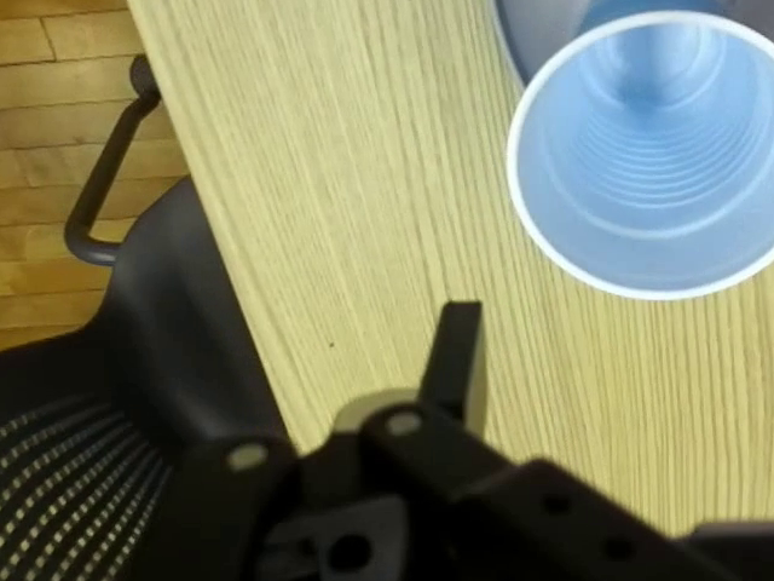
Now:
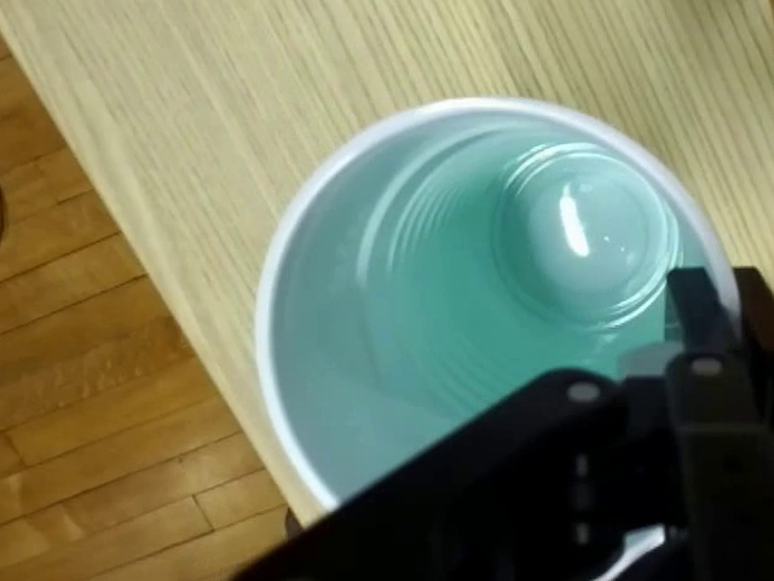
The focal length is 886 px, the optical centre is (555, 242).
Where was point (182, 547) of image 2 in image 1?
[20, 69]
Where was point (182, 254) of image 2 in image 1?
out of view
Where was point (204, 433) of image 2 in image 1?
out of view
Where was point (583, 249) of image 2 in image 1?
out of view
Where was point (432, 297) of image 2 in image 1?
out of view
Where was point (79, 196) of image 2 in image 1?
out of view
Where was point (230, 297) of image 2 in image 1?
out of view
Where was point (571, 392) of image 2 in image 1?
on the gripper
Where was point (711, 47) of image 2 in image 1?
out of view
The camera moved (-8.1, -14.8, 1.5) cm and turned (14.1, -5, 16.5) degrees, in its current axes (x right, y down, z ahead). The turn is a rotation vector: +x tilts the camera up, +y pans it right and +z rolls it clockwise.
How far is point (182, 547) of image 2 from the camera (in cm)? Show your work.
In image 1: (20, 69)
Lens distortion: small
Corrected for the turn = (20, 69) rotated by (-14.1, 5, -16.5) degrees = (123, 430)
Shift in y = 430 − 547 = -117 px
Pixels from centre = 430 − 242 = 188 px
Depth = (focal length × move down − pixels from centre × move ahead) ÷ shift = (886 × (-14.8) − 188 × 1.5) ÷ (-117) = (-13112.8 − 282) ÷ (-117) = -13394.8 ÷ (-117) = 114.5 cm
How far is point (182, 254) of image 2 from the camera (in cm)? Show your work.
In image 1: out of view, so can't triangulate
Depth ≈ 32.1 cm
